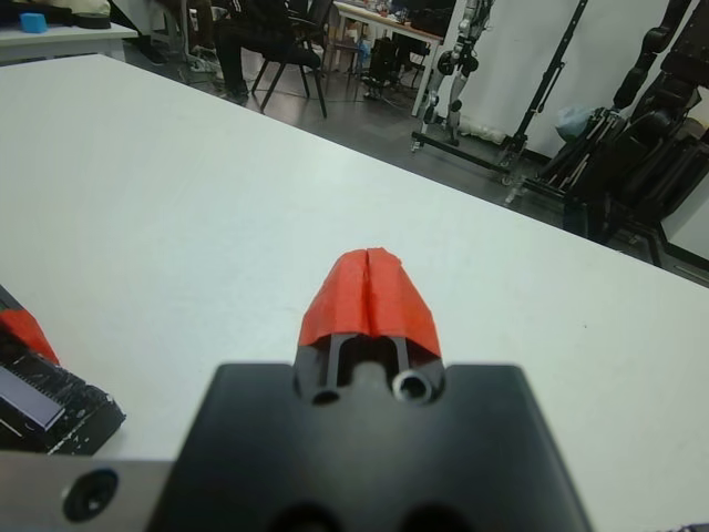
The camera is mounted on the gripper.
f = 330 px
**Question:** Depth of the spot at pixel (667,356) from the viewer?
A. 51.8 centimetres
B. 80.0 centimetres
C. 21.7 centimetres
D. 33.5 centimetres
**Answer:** D.

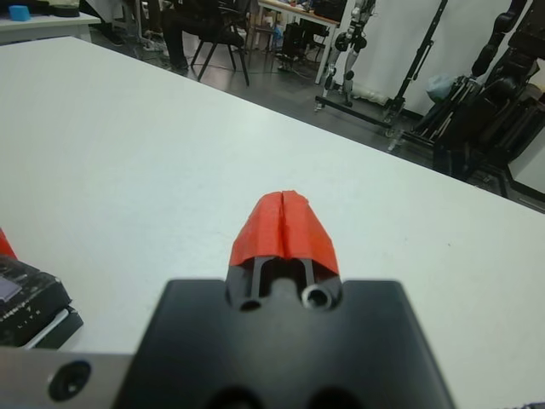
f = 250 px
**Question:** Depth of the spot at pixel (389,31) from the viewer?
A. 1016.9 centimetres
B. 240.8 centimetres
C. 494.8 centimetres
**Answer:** B.

